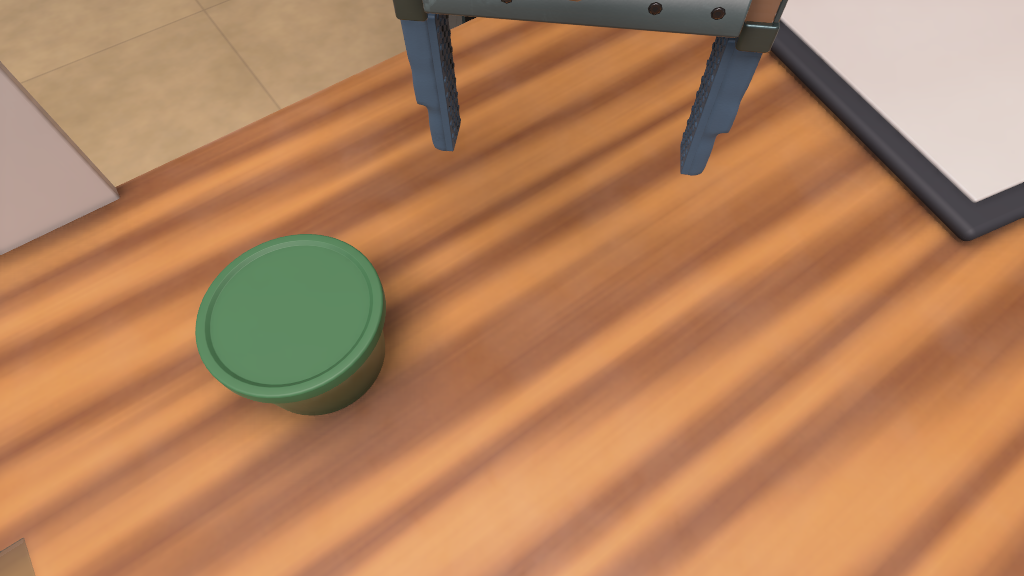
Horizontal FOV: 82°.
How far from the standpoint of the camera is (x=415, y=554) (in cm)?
29.6

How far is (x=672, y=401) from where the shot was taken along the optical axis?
13.21 inches

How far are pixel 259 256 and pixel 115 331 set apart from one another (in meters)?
0.123

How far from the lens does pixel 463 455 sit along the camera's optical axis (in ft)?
1.053

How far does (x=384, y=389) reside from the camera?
340 mm

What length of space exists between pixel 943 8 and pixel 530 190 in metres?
0.388

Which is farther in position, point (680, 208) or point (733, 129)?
point (733, 129)

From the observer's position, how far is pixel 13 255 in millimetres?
389

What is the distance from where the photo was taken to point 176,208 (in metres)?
0.408

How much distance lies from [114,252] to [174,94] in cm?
155.1

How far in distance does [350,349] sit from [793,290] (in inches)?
10.69

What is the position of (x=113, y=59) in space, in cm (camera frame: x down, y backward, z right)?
(-68.0, -174.9, -118.6)

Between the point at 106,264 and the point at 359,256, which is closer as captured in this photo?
the point at 359,256

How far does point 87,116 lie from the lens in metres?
1.631

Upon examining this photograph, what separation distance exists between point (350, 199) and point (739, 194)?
0.891ft

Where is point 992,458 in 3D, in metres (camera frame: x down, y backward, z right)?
(0.092, -0.318, 0.260)

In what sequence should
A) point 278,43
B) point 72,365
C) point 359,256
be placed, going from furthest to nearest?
point 278,43
point 72,365
point 359,256

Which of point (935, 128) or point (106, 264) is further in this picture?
point (935, 128)

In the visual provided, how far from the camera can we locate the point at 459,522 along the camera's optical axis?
304 mm

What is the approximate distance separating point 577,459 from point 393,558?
0.351 ft

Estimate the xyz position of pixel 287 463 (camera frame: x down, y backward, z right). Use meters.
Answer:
(0.095, -0.320, -0.122)

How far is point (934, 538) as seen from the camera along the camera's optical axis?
298 mm

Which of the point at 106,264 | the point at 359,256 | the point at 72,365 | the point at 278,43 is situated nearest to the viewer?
the point at 359,256
